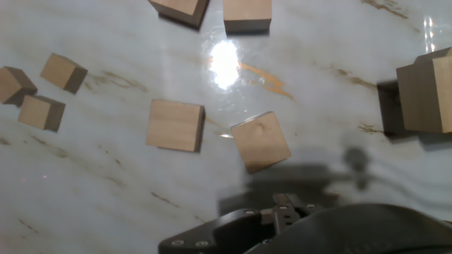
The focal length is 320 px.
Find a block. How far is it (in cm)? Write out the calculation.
Location: (258, 135)
Endpoints: (251, 119), (270, 165)
Size in the image = √((270 − 251)² + (165 − 119)²) = 50 px
True size ≈ 5.2 cm
Depth = focal length × true size / size in the image = 320 × 5.2 / 50 = 33.3 cm
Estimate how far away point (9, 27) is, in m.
0.37
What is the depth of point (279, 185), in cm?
37.8
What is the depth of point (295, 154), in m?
0.38
